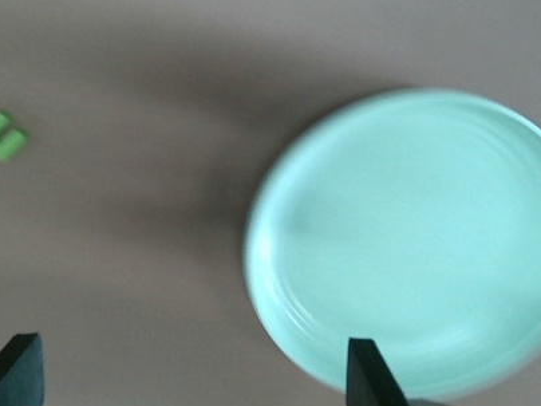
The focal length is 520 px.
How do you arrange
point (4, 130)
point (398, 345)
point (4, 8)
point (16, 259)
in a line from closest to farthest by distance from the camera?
point (4, 8)
point (4, 130)
point (16, 259)
point (398, 345)

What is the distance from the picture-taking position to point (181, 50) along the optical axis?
0.942 feet

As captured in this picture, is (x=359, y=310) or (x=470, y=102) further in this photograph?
(x=359, y=310)

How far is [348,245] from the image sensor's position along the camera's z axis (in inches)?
13.01

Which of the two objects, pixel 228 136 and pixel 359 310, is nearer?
pixel 228 136

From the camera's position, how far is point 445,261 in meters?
0.34

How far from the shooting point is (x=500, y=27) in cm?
28.9

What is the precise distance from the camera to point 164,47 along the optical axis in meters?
0.29

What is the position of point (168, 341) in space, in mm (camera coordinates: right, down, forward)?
(-70, 94, 358)

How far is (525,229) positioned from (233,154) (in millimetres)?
184

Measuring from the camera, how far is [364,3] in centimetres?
28.1

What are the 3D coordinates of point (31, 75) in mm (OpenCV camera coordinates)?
(-140, -74, 289)

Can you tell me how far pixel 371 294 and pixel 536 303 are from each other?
0.10 metres

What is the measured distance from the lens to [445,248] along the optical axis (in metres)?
0.33

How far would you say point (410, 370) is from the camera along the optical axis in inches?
13.87

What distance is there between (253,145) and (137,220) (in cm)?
8.8

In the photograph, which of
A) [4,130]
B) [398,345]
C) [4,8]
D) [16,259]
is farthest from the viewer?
[398,345]

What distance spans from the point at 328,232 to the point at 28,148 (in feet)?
0.63

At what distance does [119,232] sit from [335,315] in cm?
14.9

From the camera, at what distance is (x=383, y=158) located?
310 millimetres

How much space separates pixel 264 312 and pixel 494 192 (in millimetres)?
156

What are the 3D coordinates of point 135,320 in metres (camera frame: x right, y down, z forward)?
(-0.091, 0.079, 0.352)

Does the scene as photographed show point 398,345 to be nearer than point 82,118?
No
